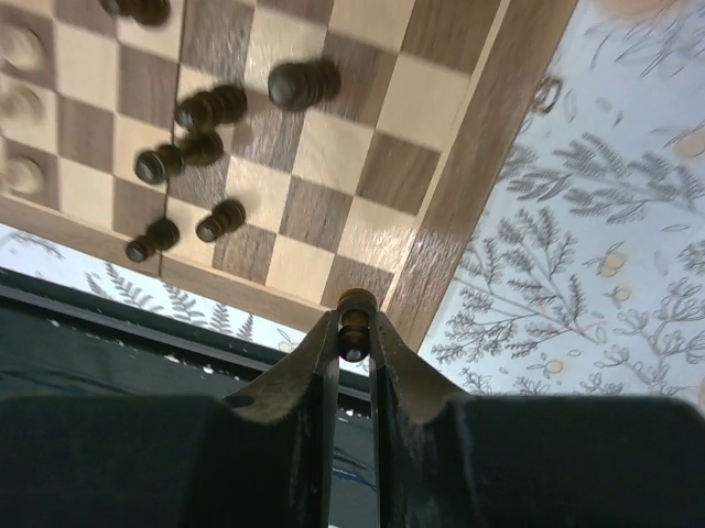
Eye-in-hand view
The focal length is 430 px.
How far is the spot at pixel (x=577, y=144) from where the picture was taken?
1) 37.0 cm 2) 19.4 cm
2) 19.4 cm
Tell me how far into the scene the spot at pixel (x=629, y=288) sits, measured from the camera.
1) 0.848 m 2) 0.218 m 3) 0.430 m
2) 0.218 m
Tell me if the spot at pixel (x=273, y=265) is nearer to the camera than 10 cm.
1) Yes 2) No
2) No
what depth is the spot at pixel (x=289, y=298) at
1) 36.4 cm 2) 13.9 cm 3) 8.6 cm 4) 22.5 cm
4) 22.5 cm
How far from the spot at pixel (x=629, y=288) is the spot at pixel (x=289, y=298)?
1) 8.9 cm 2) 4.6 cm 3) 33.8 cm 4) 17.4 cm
4) 17.4 cm
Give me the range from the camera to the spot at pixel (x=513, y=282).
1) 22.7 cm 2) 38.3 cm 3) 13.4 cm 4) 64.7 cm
1) 22.7 cm
